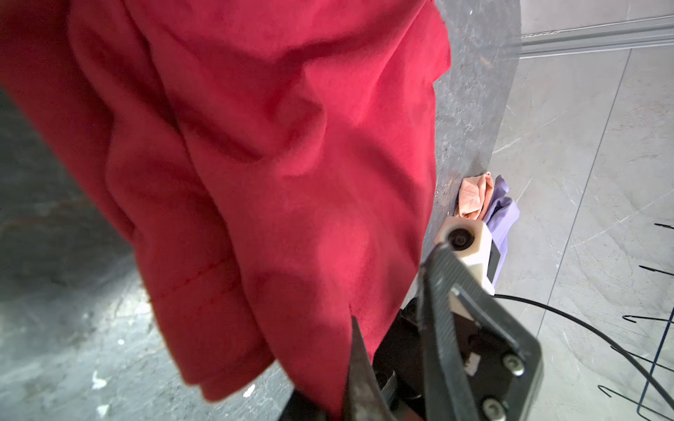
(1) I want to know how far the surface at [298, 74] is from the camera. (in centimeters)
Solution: Looks like 10 centimeters.
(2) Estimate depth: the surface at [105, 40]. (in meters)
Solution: Roughly 0.07 meters.
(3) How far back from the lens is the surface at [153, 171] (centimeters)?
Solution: That's 8 centimeters.
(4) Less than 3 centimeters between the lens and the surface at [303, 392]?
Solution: no
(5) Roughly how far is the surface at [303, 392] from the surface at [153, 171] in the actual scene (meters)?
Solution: Looks like 0.08 meters.
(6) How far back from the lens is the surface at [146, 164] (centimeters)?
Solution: It's about 7 centimeters away.
